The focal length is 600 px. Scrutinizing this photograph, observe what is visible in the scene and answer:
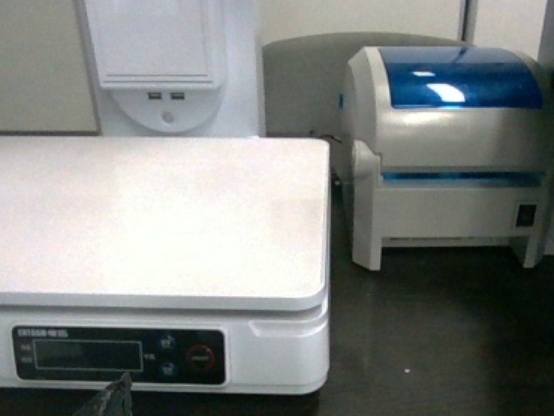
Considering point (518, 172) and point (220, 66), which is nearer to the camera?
point (518, 172)

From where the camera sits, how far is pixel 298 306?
0.354m

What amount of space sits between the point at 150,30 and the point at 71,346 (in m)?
0.351

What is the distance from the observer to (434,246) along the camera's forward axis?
1.894 ft

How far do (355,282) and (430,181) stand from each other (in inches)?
4.29

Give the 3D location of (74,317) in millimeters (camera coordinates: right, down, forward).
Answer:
(-121, 67, 364)

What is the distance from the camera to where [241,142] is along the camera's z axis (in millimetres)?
590

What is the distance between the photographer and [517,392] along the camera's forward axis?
15.48 inches

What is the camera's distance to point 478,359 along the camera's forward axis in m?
0.427

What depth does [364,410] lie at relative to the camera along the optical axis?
0.383 metres

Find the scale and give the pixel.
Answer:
(87, 220)

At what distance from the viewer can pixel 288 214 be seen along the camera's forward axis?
0.450 m

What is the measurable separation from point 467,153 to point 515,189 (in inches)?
2.12

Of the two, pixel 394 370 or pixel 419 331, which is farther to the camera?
pixel 419 331

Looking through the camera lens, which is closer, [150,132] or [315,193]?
[315,193]

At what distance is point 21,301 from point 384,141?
289 mm

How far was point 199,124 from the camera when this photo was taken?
679mm

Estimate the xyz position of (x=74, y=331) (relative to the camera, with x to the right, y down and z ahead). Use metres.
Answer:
(-0.122, 0.075, 0.364)
